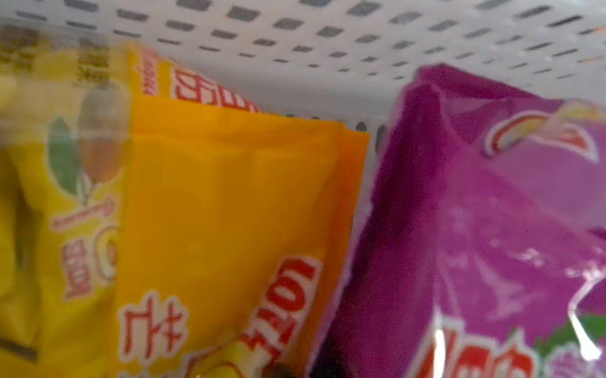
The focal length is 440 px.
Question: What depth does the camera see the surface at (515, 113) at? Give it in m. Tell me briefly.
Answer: That's 0.083m.

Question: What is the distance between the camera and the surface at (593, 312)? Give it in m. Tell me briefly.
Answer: It's about 0.081m away.

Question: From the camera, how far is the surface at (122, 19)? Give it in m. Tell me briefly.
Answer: About 0.094m.

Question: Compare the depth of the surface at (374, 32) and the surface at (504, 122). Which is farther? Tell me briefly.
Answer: I think the surface at (374, 32).

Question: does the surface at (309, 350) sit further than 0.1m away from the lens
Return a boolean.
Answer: false

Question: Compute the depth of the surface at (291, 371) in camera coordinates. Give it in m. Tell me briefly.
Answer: Depth: 0.088m.

